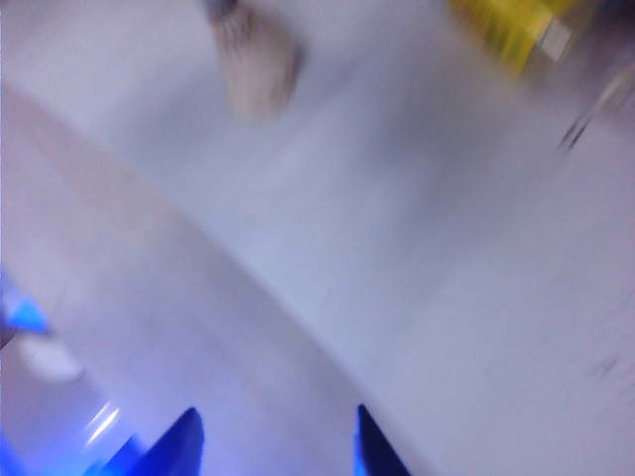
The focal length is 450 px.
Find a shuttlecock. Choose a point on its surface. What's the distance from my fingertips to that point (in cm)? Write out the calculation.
Where the fingertips would meet: pixel (281, 412), depth ≈ 9.6 cm
Shuttlecock: pixel (256, 50), depth ≈ 32.0 cm
Ahead = object depth - fingertip depth = 32.0 - 9.6 = 22.4 cm
Right of the fingertips ≈ -3.8 cm
Down from the fingertips ≈ -16.9 cm
Straight-line distance = sqrt(ahead^2 + right^2 + down^2) = sqrt(22.4^2 + (-3.8)^2 + (-16.9)^2) = 28.3 cm
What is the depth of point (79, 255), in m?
0.424
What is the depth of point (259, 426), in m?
0.347
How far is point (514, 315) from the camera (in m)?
0.286
